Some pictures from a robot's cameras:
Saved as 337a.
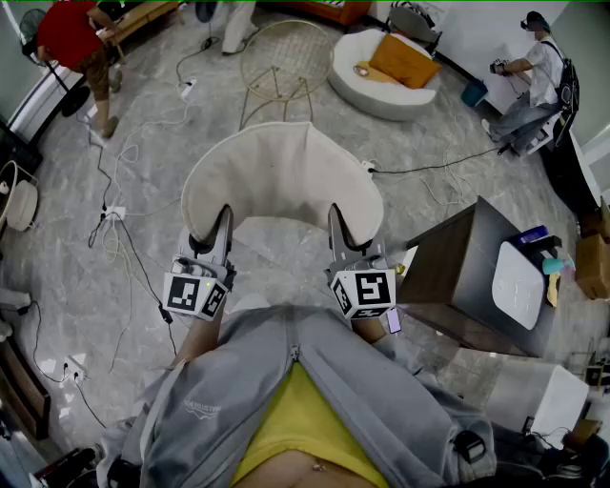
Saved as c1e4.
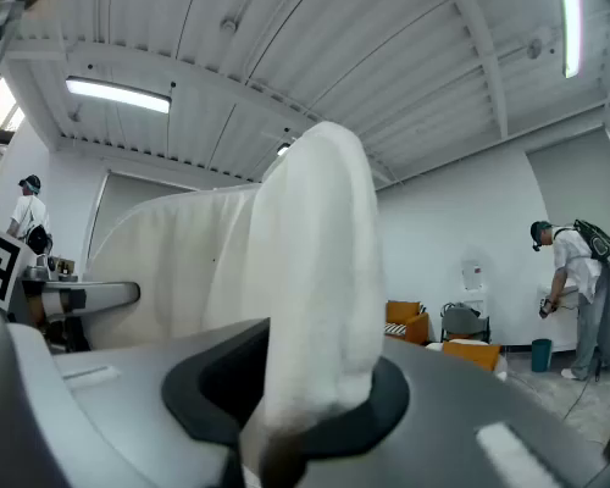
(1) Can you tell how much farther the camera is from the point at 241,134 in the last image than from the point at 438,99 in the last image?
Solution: 0.70 metres
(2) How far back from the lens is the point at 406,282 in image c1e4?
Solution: 2.87 metres
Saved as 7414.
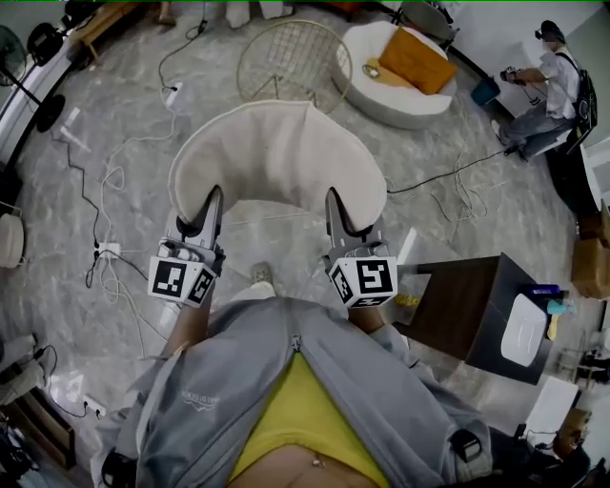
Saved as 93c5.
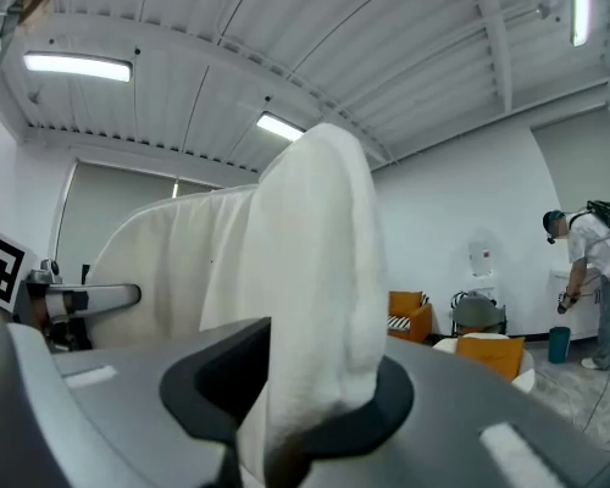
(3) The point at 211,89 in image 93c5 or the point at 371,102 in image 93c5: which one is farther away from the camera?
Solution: The point at 371,102 in image 93c5
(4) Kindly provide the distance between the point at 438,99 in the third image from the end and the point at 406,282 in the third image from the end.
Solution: 2.62 metres
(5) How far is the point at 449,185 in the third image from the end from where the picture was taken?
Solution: 2.40 metres
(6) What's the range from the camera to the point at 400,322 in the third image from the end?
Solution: 2.54 metres
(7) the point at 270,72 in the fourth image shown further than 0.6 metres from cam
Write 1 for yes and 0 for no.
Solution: 1
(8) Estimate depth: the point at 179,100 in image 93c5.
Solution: 1.47 metres
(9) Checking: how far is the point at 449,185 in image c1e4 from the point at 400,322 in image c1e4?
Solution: 2.21 metres
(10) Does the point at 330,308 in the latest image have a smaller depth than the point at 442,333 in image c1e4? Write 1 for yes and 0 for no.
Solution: 1
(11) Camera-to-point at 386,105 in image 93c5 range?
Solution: 1.79 metres
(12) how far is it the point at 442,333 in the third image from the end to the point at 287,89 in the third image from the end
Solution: 3.11 metres
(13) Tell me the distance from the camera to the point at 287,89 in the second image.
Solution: 1.52 metres
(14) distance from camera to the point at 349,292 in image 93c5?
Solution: 0.08 metres
